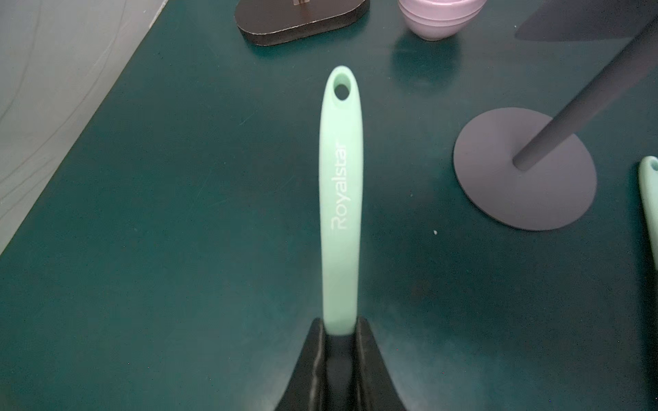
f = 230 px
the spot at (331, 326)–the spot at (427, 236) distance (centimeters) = 19.0
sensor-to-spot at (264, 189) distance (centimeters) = 28.0
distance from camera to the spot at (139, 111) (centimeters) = 35.2
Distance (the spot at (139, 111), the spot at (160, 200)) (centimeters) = 16.1
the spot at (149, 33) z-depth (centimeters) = 41.8
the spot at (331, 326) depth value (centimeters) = 7.5
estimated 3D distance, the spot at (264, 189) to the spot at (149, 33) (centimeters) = 39.4
